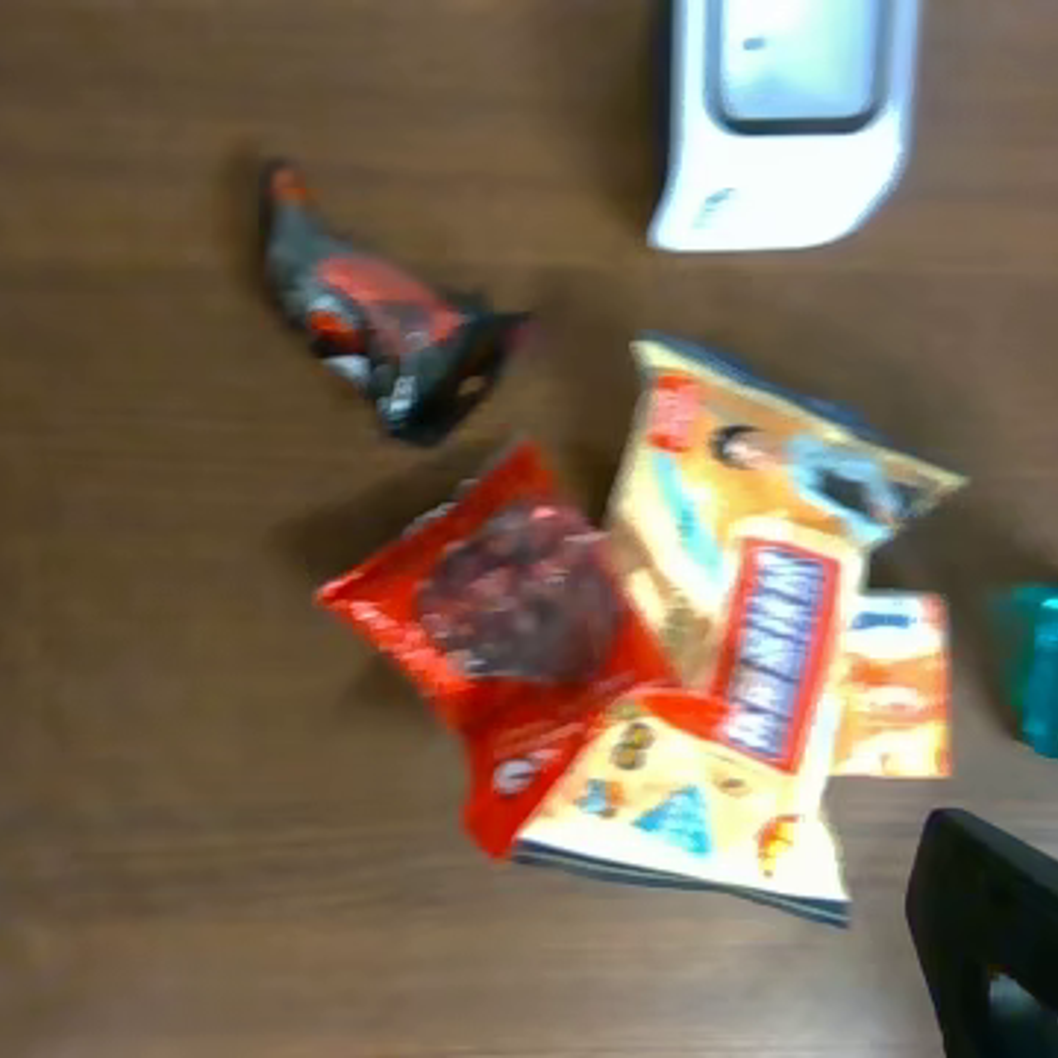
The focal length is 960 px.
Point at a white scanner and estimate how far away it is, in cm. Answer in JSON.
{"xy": [789, 69], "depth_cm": 36.2}
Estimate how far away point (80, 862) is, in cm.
39.3
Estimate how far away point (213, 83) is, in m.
0.42
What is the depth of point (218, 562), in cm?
40.6
